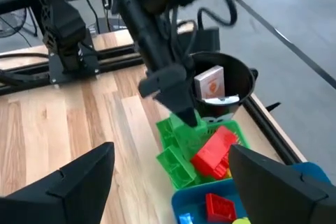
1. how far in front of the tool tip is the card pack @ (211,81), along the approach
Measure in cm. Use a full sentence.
Moving straight along its axis, the tool tip reaches the level of the card pack @ (211,81) after 38.1 cm.
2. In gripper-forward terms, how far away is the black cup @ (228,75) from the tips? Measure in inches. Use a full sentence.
The black cup @ (228,75) lies ahead of the gripper tips, along the gripper axis, by 15.4 in.
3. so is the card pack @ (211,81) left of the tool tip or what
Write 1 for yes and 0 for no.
0
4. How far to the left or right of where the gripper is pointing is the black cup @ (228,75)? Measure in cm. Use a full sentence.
Lining my fingers up with the black cup @ (228,75) takes a sideways move of 15.6 cm right.
